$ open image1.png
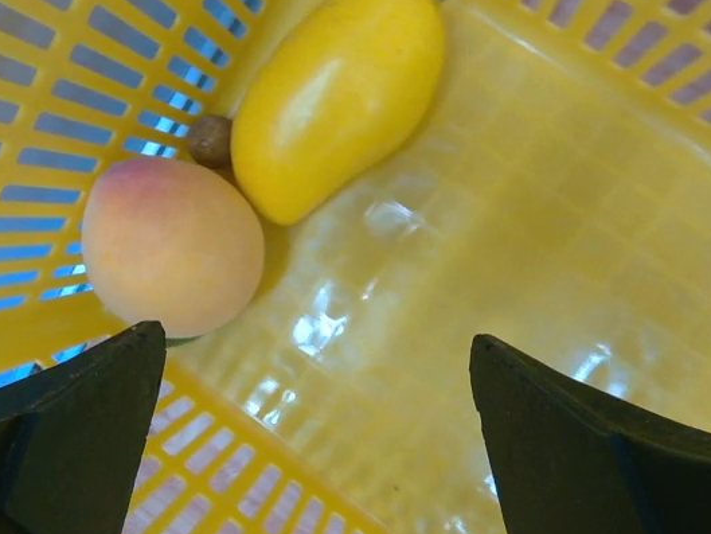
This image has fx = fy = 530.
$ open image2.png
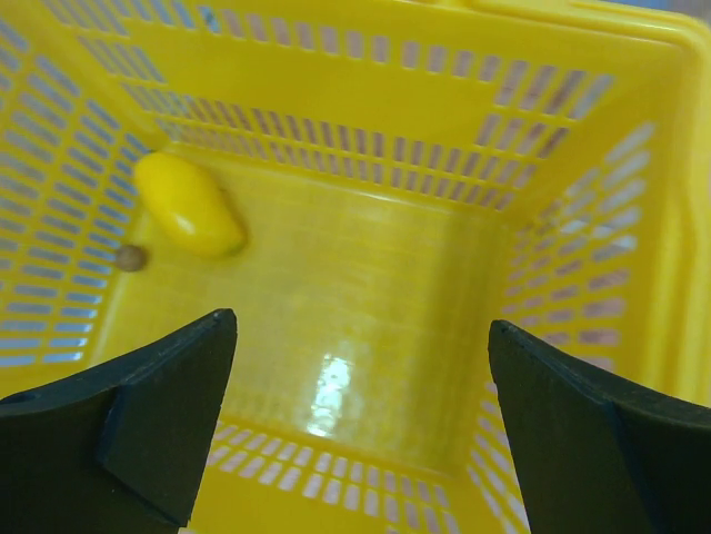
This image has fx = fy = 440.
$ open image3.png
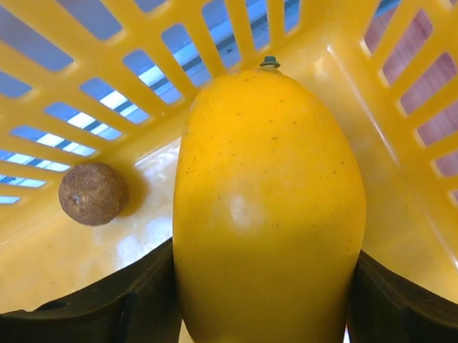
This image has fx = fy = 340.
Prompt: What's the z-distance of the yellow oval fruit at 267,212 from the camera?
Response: about 9 centimeters

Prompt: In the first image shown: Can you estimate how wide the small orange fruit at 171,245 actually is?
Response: about 8 centimeters

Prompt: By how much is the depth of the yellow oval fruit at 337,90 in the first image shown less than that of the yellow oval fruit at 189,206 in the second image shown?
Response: 19 centimeters

